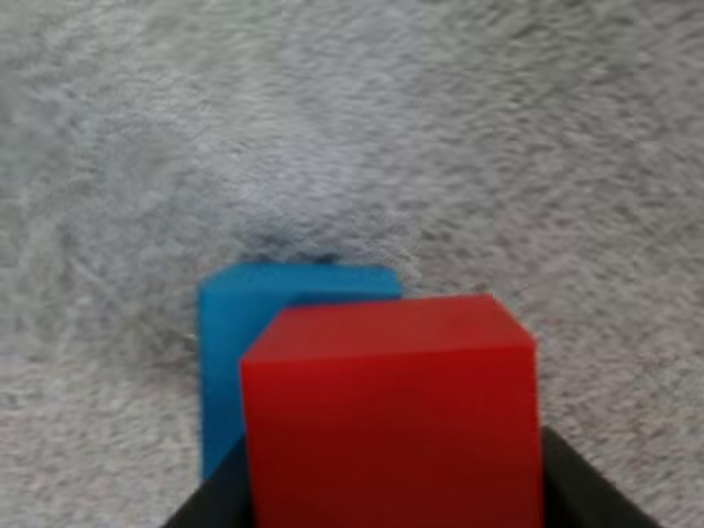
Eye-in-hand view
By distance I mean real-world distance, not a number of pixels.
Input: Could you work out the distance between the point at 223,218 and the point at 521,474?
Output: ~8.7 cm
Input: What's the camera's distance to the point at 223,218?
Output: ~14.8 cm
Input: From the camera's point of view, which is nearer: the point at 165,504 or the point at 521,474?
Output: The point at 521,474
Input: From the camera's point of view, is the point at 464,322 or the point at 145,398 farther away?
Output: The point at 145,398
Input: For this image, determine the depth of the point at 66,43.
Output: ~14.1 cm
